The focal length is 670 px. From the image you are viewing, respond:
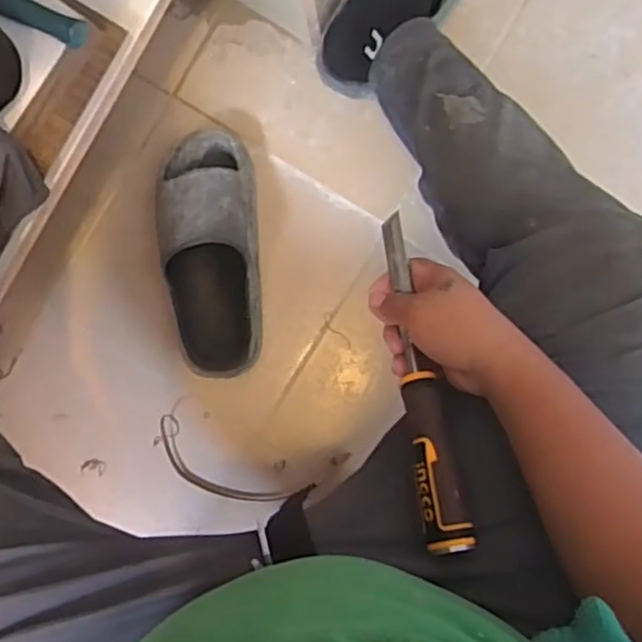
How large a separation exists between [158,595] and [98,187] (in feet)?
1.776

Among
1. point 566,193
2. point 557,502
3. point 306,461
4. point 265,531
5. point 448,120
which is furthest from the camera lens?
point 306,461

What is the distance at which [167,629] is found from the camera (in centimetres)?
40.1

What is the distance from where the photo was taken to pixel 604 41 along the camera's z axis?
0.803 metres

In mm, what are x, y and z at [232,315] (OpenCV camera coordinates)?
(-101, -5, 777)

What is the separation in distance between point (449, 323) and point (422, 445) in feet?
0.297

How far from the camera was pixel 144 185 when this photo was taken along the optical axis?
0.846 metres

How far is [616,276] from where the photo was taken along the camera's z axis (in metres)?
0.478

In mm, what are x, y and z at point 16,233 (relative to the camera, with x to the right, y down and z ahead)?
(-301, -85, 686)

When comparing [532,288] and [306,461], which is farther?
[306,461]

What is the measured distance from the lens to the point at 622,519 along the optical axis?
15.65 inches

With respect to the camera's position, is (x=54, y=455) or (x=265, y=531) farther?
(x=54, y=455)

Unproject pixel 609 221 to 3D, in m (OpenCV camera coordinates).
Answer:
(0.227, -0.078, 0.521)

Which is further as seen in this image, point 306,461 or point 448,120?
point 306,461

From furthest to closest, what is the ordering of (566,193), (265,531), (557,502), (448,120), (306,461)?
(306,461) → (448,120) → (566,193) → (265,531) → (557,502)

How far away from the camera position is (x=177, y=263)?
76.0cm

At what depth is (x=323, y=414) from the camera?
31.95 inches

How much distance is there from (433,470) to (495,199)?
0.240 m

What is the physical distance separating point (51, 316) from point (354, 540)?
0.529m

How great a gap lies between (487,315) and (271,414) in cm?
41.6

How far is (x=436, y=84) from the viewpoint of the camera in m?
0.652

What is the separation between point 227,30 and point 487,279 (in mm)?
479

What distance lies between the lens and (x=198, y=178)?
767 mm
